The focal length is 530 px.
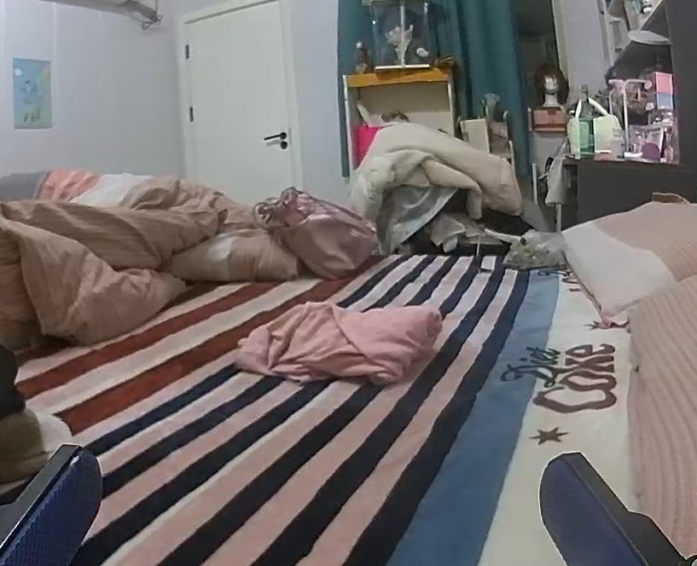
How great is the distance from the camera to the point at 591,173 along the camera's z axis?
4.698 feet

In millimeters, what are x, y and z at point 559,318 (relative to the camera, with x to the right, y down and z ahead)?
(380, 61, 893)

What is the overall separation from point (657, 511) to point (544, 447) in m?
0.191

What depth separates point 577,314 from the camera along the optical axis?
0.891 meters

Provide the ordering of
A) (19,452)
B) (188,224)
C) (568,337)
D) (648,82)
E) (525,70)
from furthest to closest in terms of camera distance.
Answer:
(525,70) > (648,82) > (188,224) > (568,337) > (19,452)

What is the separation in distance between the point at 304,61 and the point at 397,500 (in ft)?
10.706

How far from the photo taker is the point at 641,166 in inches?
53.69

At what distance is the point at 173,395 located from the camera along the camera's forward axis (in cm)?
67.1

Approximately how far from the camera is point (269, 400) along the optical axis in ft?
2.150

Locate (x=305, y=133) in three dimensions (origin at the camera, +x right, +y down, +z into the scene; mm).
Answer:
(-271, -981, 3346)

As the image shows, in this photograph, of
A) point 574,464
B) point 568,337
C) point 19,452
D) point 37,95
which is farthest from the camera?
point 37,95

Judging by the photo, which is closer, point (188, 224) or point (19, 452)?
point (19, 452)

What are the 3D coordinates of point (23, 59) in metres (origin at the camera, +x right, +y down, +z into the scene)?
(-1.756, -1.259, 2.298)

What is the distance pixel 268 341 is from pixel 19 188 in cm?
98.7

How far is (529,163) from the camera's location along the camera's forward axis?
2854 millimetres

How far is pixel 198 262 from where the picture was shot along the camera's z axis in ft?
4.071

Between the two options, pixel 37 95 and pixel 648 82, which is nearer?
pixel 648 82

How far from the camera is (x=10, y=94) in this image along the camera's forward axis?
2252 mm

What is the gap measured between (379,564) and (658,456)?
0.818ft

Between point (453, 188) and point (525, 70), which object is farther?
point (525, 70)

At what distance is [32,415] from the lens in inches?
19.02

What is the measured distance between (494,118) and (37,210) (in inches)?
98.69

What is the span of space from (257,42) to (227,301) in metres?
2.782
